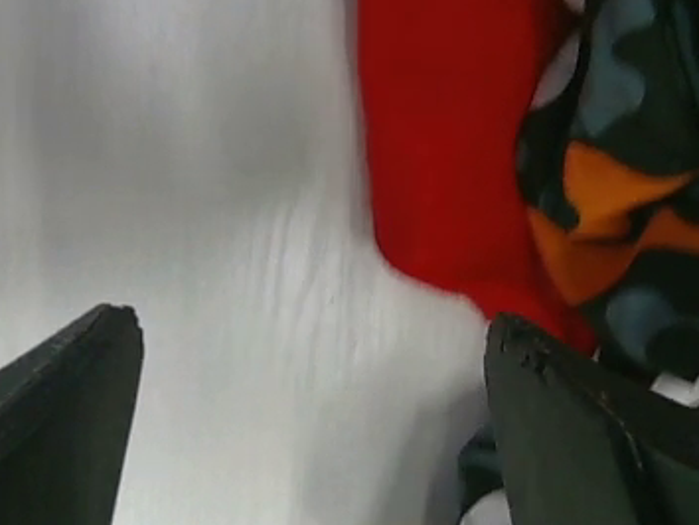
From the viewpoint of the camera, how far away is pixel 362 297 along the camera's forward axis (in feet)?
0.67

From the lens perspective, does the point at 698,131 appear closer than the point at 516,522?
No

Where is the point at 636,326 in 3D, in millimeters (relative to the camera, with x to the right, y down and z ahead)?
(62, 14, 168)

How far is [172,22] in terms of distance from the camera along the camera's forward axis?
0.533 ft

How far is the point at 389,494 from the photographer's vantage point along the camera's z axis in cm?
23.1

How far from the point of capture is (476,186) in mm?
187

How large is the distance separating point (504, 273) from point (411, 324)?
31 millimetres

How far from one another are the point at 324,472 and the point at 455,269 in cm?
7.0

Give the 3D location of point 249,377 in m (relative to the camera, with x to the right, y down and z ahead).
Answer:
(-0.026, 0.029, 0.199)

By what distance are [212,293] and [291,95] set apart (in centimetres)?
5.1

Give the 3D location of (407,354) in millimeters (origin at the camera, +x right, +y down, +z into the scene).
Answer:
(16, 25, 216)

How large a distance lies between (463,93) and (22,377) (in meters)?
0.12

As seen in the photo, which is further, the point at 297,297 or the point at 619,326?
the point at 297,297

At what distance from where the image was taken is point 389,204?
0.19 m

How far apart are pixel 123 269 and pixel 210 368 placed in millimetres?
35

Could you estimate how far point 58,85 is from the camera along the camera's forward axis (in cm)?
15.7

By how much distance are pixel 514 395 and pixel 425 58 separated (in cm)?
8.2

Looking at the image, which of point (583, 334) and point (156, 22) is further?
point (583, 334)

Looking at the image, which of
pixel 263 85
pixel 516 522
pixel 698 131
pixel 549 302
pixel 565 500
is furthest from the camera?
pixel 549 302

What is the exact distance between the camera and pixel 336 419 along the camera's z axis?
0.21 metres

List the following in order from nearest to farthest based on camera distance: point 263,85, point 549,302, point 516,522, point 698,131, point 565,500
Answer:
point 565,500 → point 516,522 → point 698,131 → point 263,85 → point 549,302

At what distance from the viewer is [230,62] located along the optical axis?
17.0 centimetres

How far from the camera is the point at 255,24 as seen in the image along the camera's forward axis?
0.557 ft
